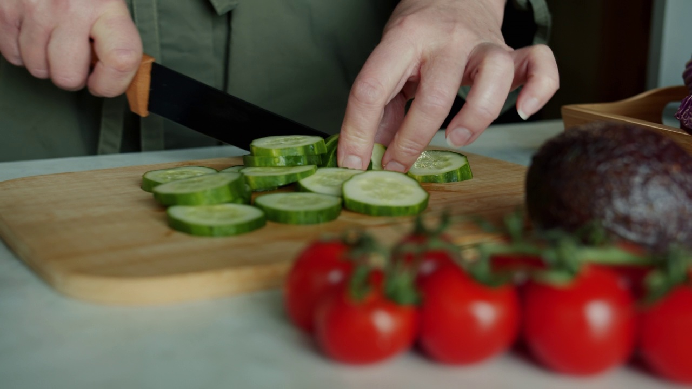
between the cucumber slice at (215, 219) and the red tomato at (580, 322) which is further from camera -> In terms of distance to the camera, between the cucumber slice at (215, 219) and the red tomato at (580, 322) the larger belongs to the cucumber slice.
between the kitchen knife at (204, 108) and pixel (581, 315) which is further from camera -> In terms of distance to the camera, between the kitchen knife at (204, 108) and pixel (581, 315) the larger belongs to the kitchen knife at (204, 108).
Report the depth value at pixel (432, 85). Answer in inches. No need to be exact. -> Pixel (432, 85) is at a depth of 25 in.
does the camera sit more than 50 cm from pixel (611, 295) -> no
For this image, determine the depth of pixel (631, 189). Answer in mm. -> Measured from the camera, pixel (631, 189) is 447 mm away.
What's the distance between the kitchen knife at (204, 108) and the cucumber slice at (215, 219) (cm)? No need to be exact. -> The actual distance between the kitchen knife at (204, 108) and the cucumber slice at (215, 219) is close to 17 cm.
